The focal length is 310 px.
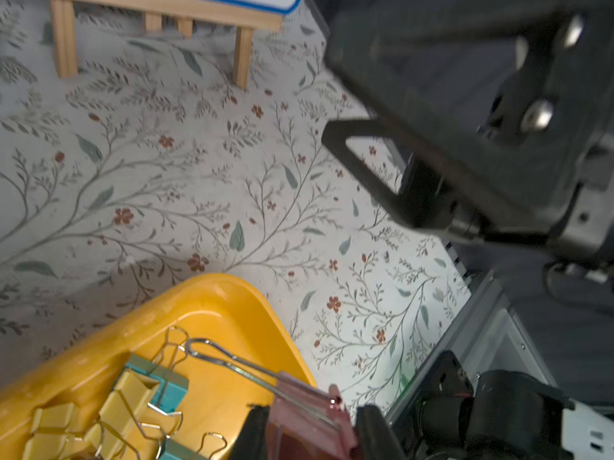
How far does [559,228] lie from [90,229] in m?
0.315

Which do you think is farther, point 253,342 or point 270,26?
point 270,26

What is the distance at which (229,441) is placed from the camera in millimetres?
265

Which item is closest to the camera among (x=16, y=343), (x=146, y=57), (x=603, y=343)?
(x=16, y=343)

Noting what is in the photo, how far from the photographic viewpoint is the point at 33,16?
0.308m

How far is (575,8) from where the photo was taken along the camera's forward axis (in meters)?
0.078

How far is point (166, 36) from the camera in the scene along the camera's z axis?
37.9 centimetres

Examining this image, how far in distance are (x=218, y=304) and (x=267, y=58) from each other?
13.18 inches

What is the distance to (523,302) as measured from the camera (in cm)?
55.9

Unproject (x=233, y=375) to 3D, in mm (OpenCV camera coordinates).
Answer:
(-68, 126, 284)

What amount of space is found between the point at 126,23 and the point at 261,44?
0.560ft

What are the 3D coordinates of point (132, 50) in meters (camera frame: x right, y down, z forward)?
(-0.188, -0.180, 0.349)

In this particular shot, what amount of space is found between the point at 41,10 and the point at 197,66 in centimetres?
14.5

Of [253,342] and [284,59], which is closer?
[253,342]

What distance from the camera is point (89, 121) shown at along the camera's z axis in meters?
0.301

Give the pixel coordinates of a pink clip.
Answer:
[299, 455]

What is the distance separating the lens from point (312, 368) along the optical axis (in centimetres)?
32.9

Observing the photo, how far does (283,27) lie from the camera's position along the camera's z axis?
49.7 cm
